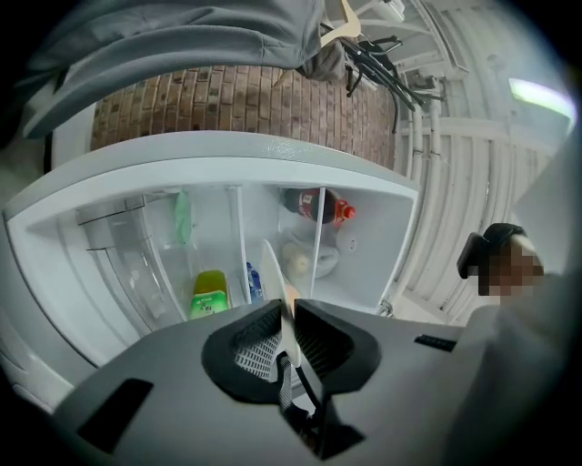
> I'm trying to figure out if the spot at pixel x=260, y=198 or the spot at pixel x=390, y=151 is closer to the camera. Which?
Going with the spot at pixel x=260, y=198.
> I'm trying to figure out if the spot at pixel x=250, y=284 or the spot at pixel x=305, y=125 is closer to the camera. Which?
Going with the spot at pixel x=250, y=284.
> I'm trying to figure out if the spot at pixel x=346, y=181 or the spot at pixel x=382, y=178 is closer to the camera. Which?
Going with the spot at pixel x=346, y=181.
